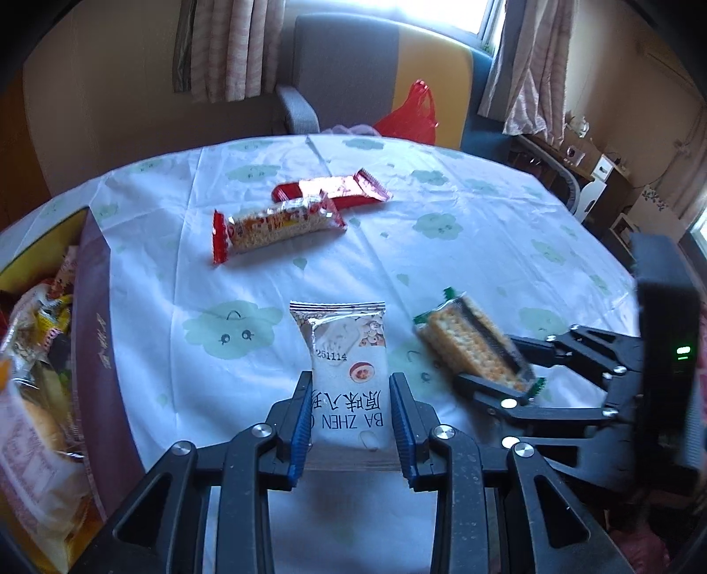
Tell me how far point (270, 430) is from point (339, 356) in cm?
4.9

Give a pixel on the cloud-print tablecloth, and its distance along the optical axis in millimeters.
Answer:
[248, 283], 192 millimeters

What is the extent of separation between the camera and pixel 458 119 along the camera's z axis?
93.3cm

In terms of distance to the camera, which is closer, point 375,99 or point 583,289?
point 583,289

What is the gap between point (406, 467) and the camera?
7.4 cm

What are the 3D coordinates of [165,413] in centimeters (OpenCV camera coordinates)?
(-10.9, 6.2, 12.3)

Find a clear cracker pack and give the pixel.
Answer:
[469, 340]

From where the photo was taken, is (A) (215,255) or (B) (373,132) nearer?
(A) (215,255)

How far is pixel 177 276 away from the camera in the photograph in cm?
18.3

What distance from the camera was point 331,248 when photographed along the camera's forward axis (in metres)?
0.229

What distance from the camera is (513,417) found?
114 mm

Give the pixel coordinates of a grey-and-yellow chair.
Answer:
[345,66]

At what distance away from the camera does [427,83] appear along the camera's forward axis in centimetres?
79.3

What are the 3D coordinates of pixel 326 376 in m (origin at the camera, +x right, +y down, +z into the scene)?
(-0.010, 0.029, 0.111)

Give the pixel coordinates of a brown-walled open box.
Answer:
(95,336)

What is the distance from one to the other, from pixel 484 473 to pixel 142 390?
0.182 metres

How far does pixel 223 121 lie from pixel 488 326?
1.328 m

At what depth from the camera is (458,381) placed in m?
0.163

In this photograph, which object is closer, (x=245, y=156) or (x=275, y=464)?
(x=275, y=464)

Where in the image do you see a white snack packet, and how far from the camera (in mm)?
[345,345], 122 mm

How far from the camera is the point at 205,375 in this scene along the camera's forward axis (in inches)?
5.67

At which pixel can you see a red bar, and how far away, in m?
(340, 190), 0.263 m

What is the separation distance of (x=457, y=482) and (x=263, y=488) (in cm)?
5.3
